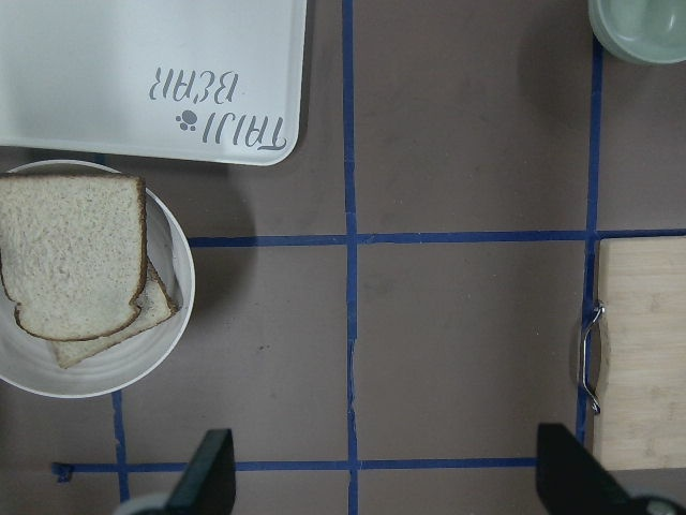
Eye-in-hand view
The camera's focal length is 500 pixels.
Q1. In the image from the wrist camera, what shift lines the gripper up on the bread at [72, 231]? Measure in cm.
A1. Left by 23.0 cm, up by 5.2 cm.

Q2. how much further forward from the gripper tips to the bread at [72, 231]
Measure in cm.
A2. 24.3 cm.

